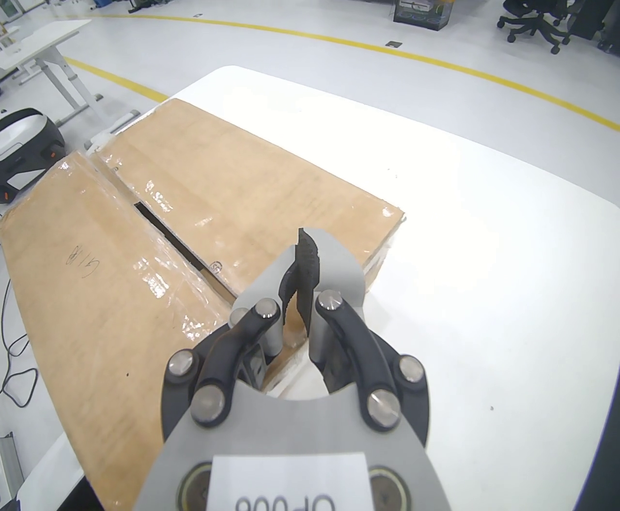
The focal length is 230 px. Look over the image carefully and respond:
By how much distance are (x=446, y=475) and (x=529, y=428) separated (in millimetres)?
100

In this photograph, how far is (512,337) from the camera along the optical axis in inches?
9.89

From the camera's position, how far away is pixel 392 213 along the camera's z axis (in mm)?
159

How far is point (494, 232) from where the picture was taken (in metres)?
0.32

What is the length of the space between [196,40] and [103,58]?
120.7 cm

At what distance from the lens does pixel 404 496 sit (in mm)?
43

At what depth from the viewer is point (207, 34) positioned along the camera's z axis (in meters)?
2.42

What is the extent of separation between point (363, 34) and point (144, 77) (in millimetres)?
2059

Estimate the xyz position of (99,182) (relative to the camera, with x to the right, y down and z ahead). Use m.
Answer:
(-0.191, -0.063, 0.215)

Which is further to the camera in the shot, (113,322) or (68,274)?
(68,274)

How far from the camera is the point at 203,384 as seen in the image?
0.203ft

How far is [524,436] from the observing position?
204 mm

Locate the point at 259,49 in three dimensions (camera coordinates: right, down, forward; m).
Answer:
(-0.360, -1.824, 2.051)

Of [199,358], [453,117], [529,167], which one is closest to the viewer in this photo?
[199,358]

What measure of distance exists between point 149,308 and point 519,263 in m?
0.42

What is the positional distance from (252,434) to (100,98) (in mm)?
3000

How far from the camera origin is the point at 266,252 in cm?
15.7

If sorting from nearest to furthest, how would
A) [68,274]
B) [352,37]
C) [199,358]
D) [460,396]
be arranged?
1. [199,358]
2. [68,274]
3. [460,396]
4. [352,37]

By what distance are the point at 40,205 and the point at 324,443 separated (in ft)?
1.03

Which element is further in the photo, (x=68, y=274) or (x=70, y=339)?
(x=68, y=274)

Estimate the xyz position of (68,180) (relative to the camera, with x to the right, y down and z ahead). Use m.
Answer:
(-0.232, -0.068, 0.222)

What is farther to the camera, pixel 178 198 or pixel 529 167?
pixel 529 167

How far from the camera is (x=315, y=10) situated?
2395 mm
